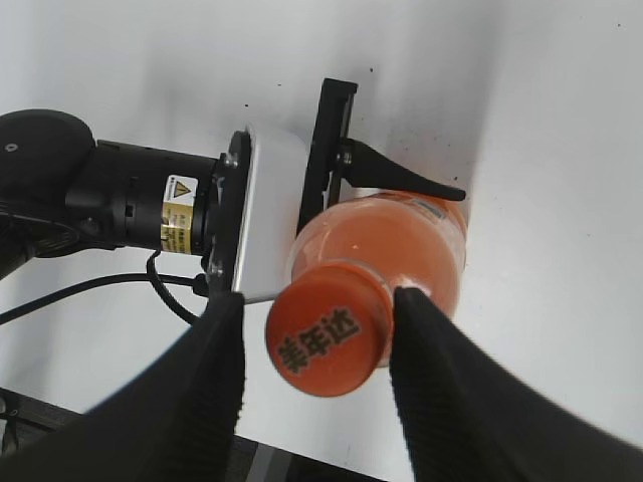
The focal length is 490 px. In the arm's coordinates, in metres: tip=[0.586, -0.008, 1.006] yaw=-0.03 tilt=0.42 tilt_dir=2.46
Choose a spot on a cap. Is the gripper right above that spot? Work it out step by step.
Cap: pixel (316, 346)
Where the gripper would land: (319, 326)
Error right in the image: about 0.002 m
Error up in the image: about -0.002 m
Image right, in the arm's axes = (cos(yaw), sin(yaw)) = (cos(-0.03), sin(-0.03)) = (1.000, -0.030)
Image up, in the arm's axes = (-sin(yaw), cos(yaw)) = (0.030, 1.000)
Move = error right * image right + error up * image up = 0.002 * (1.000, -0.030) + (-0.002) * (0.030, 1.000) = (0.002, -0.002) m
New position = tip + move = (0.586, -0.008) + (0.002, -0.002) = (0.588, -0.010) m
Distance to move = sqrt(0.002^2 + (-0.002)^2) = 0.003 m
Lined up (within 0.02 m)? 0.003 < 0.02, so yes
